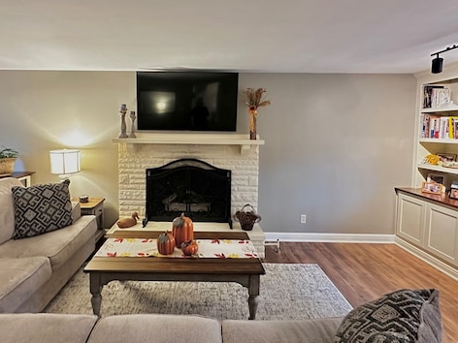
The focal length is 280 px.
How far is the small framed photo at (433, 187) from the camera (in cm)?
339.5
